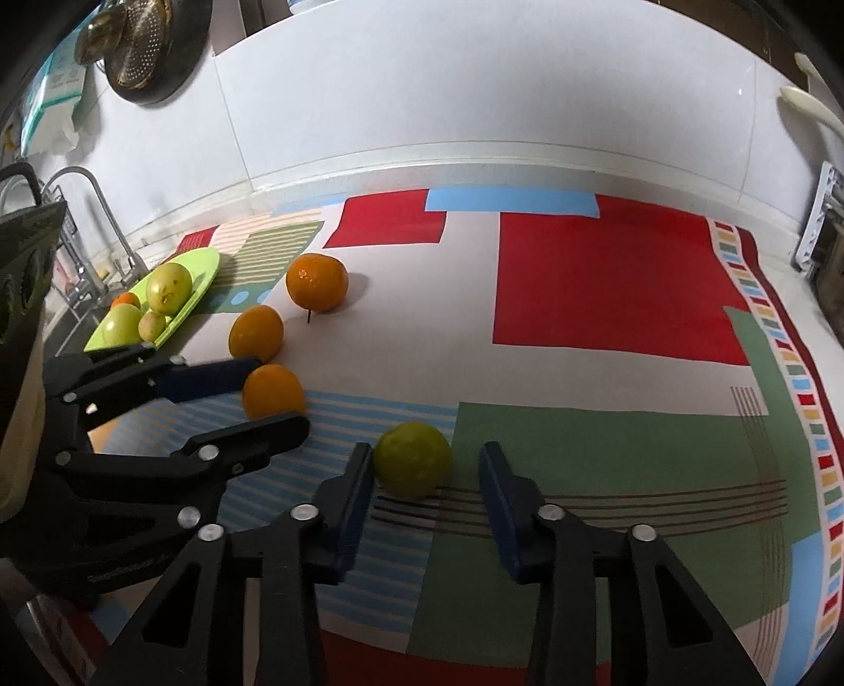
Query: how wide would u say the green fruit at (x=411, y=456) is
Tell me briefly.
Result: Around 2.8 cm across.
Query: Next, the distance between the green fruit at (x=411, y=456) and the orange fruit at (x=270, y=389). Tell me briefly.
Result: Around 7.1 cm.
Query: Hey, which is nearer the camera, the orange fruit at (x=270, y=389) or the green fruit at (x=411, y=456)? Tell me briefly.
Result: The green fruit is closest.
